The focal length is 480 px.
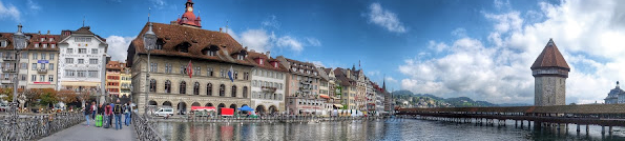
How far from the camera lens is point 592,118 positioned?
6209cm

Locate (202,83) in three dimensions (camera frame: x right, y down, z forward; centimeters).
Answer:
(-1602, 191, 7024)

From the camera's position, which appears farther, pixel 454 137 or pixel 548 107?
pixel 548 107

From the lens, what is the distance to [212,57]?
71.1 meters

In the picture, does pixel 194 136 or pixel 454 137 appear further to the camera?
pixel 454 137

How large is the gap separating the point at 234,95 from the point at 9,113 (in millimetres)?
59270

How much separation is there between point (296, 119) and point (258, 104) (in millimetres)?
9967

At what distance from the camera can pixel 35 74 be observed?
7583 centimetres

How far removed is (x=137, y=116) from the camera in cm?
2705

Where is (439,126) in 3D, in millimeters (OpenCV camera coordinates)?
(20977, 9280, 79574)

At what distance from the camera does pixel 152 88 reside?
215 ft

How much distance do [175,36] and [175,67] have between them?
566 centimetres

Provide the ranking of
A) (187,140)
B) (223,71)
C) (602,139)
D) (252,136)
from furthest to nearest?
(223,71), (602,139), (252,136), (187,140)

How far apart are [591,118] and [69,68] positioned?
248 feet

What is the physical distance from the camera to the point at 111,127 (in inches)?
1105

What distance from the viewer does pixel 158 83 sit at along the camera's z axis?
216 feet

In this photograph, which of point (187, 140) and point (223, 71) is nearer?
point (187, 140)

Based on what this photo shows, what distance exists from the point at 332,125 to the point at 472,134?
61.0 feet

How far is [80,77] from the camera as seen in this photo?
75647 millimetres

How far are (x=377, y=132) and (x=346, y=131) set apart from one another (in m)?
4.24

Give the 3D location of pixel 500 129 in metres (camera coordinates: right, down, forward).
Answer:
(28.43, 8.98, 72.83)

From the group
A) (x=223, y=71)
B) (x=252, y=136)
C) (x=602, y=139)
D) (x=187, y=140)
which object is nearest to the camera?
(x=187, y=140)

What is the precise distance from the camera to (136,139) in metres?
21.4
